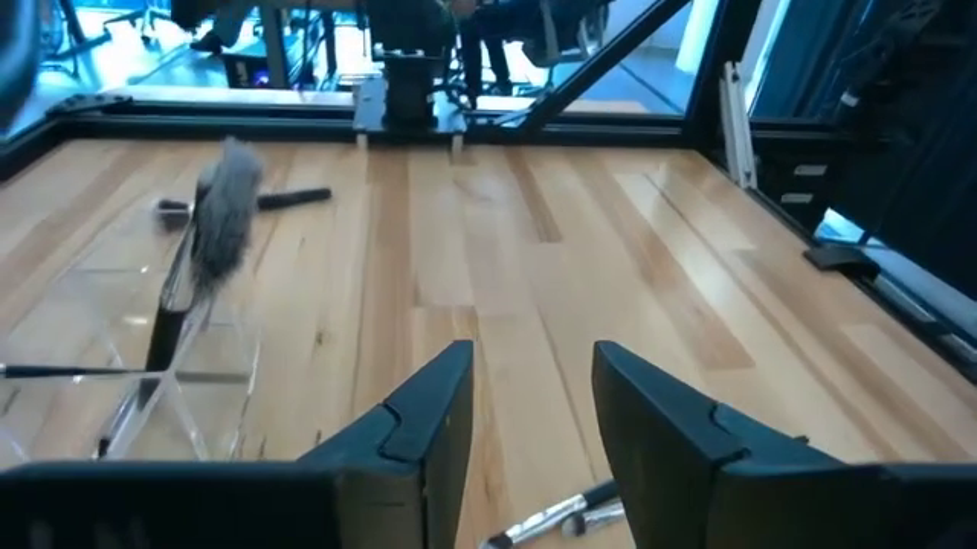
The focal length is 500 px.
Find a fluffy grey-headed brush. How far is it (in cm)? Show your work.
Position in the image: (229, 183)
Edge pixels: (206, 298), (238, 141)
Span in the image = sqrt((238 - 206)^2 + (298 - 141)^2) = 160 px
True span ≈ 6.8 cm
Distance from the camera = focal length * true span / span in the image = 500 * 6.8 / 160 = 21.2 cm
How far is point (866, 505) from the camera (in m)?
0.039
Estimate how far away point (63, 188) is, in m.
0.431
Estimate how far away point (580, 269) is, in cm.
39.1
